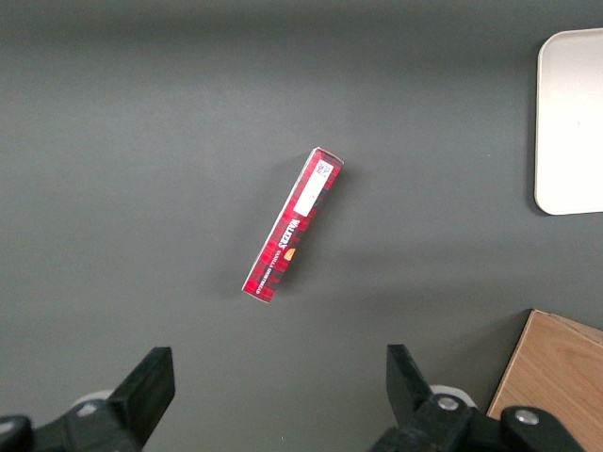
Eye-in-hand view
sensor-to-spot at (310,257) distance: 575 mm.
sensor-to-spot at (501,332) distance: 597 mm.
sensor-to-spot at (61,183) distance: 551 mm.
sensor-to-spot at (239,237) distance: 569 mm.
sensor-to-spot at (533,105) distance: 547 mm.
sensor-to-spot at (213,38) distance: 523 mm.
